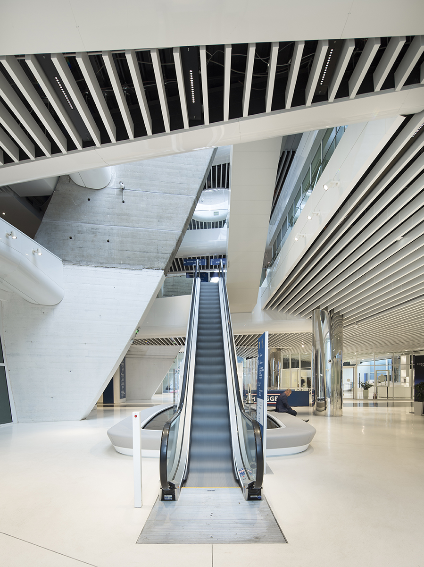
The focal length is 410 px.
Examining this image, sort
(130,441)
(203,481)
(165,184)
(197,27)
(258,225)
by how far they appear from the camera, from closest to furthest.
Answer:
(197,27) < (203,481) < (130,441) < (258,225) < (165,184)

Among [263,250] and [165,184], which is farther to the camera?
[165,184]

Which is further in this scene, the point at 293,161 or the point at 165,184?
the point at 165,184

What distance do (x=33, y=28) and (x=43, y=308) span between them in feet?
34.1

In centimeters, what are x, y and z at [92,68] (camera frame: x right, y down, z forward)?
(-114, -206, 391)

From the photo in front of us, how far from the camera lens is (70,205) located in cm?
1366

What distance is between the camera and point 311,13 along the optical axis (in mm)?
3029

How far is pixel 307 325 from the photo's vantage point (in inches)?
677

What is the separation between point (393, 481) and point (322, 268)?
5.39 meters

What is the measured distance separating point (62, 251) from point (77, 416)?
519cm

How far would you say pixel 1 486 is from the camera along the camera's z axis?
17.3 ft

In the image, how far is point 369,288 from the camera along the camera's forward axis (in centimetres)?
1120

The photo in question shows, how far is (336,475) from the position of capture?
5.85 metres

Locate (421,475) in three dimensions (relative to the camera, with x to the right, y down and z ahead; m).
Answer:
(3.05, 2.80, 5.94)

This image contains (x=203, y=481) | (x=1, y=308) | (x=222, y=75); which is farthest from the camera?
(x=1, y=308)

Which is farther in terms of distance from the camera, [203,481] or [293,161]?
[293,161]

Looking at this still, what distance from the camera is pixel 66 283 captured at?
1280 centimetres

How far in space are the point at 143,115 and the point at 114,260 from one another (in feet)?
31.6

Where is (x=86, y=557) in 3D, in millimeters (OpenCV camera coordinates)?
(-977, 2134, 3176)

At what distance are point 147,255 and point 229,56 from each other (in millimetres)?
10513

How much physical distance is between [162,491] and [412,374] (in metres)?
27.8

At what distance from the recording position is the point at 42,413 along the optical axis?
1215 cm

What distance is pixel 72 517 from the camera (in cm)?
411
